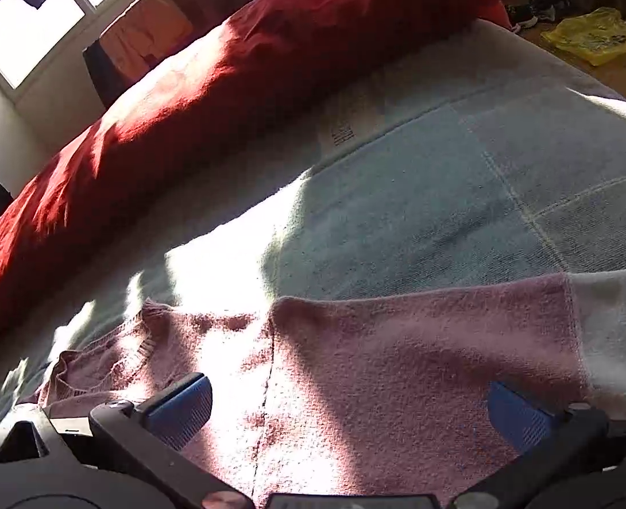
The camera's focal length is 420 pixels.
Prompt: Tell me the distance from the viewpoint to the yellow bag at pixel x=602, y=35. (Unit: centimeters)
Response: 118.4

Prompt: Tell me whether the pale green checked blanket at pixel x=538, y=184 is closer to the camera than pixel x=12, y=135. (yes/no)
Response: Yes

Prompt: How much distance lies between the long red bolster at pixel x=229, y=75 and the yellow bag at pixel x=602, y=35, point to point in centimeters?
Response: 147.5

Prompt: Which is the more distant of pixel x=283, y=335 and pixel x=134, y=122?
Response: pixel x=134, y=122

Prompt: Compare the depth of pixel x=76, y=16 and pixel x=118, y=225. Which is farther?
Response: pixel x=76, y=16

